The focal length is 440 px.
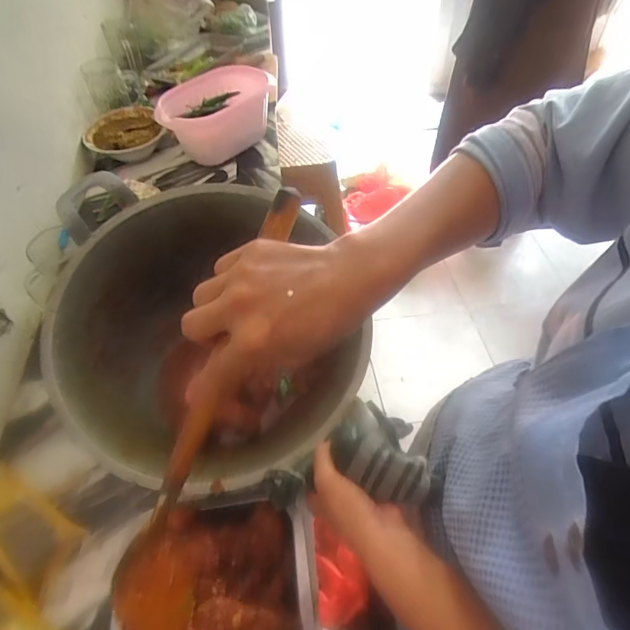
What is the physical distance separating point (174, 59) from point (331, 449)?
1109 millimetres

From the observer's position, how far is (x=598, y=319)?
0.233 m

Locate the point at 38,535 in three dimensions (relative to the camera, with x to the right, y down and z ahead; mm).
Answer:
(-295, 235, 467)

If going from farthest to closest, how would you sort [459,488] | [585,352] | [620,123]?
[459,488], [620,123], [585,352]

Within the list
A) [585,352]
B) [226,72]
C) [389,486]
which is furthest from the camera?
[226,72]

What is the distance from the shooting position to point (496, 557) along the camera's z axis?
266 mm

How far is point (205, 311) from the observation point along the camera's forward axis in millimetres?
276

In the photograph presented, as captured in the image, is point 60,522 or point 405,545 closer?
point 405,545

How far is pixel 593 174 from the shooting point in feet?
0.976

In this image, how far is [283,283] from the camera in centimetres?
26.9

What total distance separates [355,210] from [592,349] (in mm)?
1554

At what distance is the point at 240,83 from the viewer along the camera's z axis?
895 mm

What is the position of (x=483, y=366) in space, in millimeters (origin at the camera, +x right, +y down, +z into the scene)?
(607, 185, 1581)

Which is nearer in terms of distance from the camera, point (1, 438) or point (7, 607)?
point (7, 607)

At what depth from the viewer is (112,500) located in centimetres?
50.9

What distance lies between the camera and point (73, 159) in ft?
2.709

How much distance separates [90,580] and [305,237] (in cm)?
45.1

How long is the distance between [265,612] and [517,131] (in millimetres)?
444

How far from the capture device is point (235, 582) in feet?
1.375

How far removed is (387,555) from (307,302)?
219 mm

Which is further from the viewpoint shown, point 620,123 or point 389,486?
point 389,486

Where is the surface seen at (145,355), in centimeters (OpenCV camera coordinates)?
(-21.5, 5.2, 55.6)

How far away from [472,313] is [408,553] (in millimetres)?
1359
